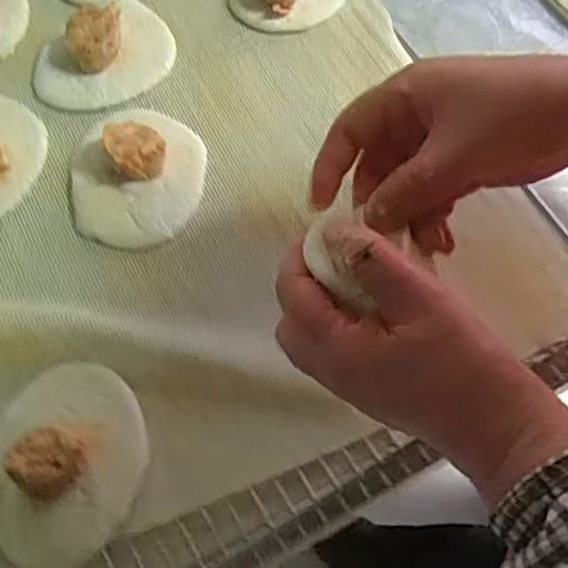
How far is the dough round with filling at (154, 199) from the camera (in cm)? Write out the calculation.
Opposite edges: (138, 108), (138, 250)
Real size ≈ 9.0 cm
Size in the image = 250 − 108 = 142 px
Focal length ≈ 680 px
Distance = focal length × real size ÷ size in the image = 680 × 9.0 ÷ 142 = 43.1 cm
